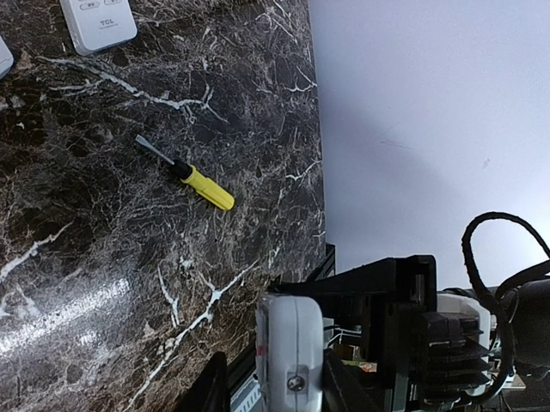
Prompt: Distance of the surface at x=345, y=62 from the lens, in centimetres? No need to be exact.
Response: 65 centimetres

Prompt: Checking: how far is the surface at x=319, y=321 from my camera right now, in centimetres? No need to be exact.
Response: 9 centimetres

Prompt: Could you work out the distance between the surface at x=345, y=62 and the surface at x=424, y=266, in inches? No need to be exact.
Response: 25 inches

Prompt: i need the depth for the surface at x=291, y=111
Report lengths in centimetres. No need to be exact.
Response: 50 centimetres

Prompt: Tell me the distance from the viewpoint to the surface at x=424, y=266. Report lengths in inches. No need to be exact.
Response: 6 inches

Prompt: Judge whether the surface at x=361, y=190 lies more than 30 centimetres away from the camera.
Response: yes

